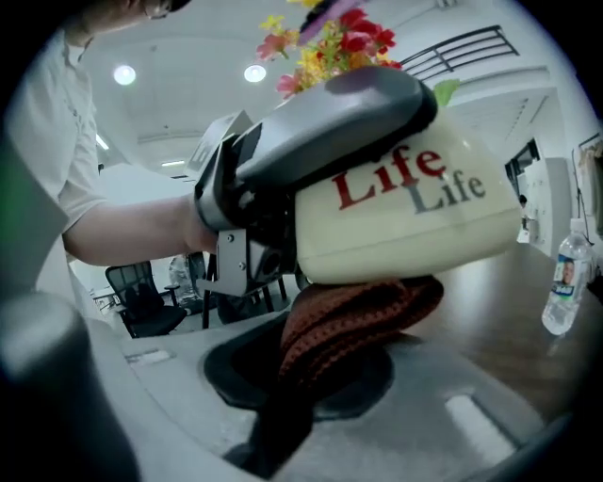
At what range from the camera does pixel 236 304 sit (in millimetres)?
1330

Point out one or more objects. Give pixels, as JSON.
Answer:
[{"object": "rust-brown cloth", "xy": [349, 320]}, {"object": "cream flower pot", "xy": [404, 217]}]
